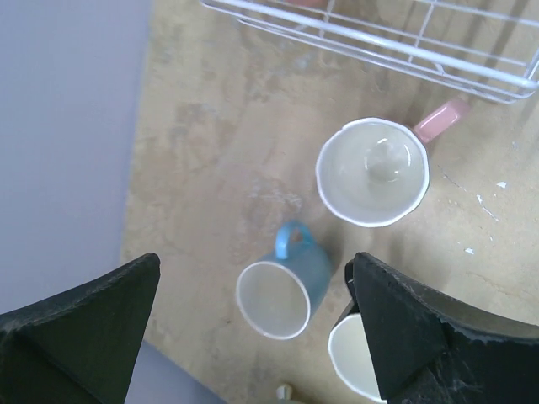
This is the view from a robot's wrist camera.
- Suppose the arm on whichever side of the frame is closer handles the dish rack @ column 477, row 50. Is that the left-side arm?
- no
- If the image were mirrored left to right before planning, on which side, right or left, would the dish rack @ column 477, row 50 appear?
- left
